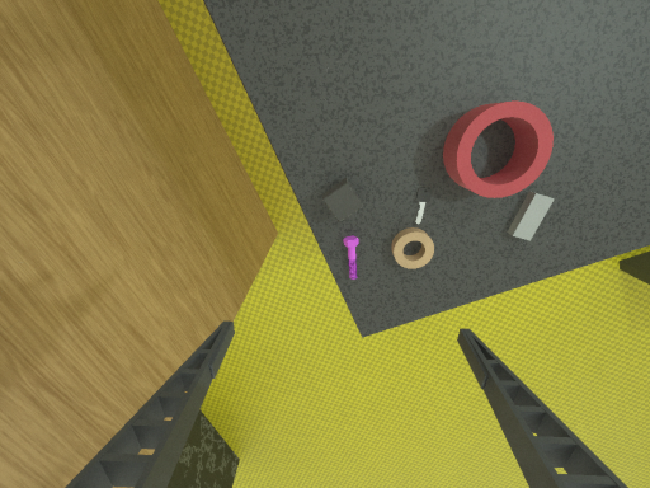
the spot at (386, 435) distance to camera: 1942 millimeters
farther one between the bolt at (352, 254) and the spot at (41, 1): the spot at (41, 1)
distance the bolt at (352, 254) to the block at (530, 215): 249 millimeters
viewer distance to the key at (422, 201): 420 millimeters
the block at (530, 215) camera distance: 411 millimeters
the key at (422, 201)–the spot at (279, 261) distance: 1142 millimeters
